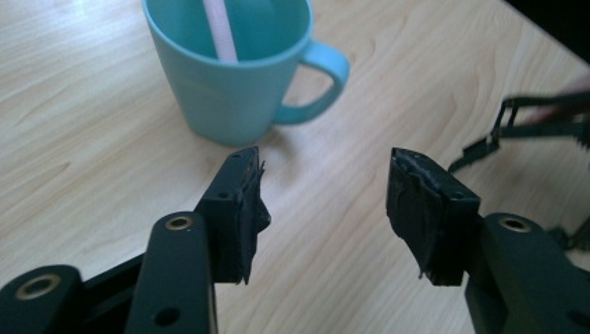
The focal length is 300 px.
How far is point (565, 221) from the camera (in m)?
0.266
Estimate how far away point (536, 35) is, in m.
0.373
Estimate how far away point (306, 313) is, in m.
0.196
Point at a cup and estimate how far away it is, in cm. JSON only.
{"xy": [228, 93], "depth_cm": 16.4}
